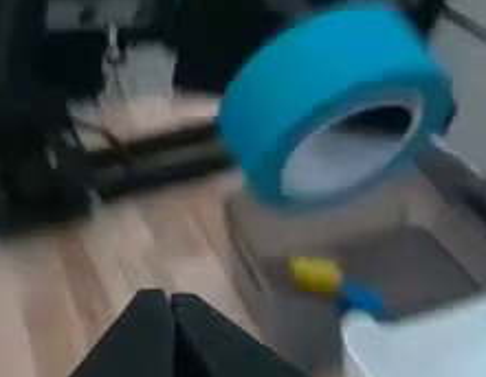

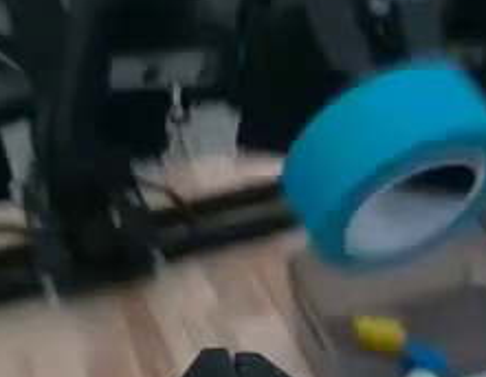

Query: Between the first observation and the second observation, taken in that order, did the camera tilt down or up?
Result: up
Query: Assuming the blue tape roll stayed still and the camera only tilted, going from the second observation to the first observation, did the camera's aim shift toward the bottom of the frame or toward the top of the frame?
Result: toward the bottom of the frame
